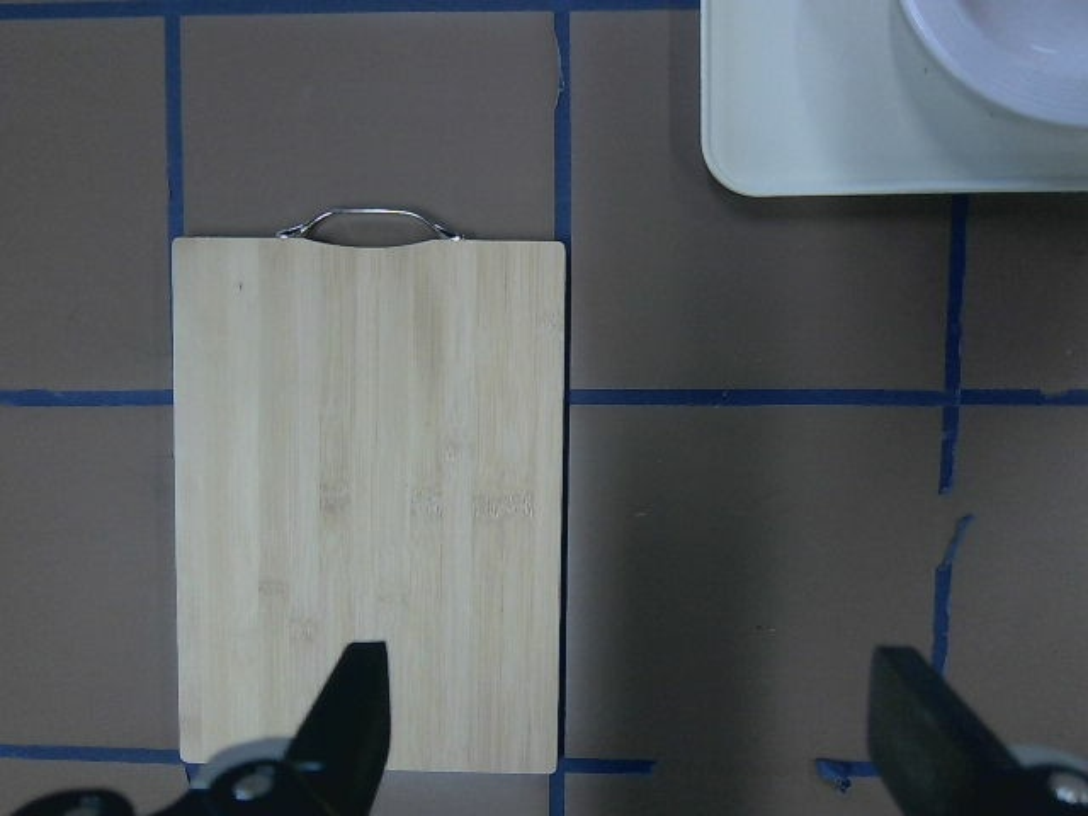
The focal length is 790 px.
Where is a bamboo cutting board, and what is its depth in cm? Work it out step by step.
Position in the image: (368, 395)
Opposite edges: (175, 504), (560, 504)
Size in pixels = 560 - 175 = 385 px
True size ≈ 24.2 cm
Distance = focal length · true size / size in pixels = 790 · 24.2 / 385 = 49.7 cm
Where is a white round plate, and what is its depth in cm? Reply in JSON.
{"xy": [1017, 51], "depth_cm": 46.7}
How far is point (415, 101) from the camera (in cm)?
48.3
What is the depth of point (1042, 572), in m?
0.487
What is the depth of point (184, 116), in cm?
48.9
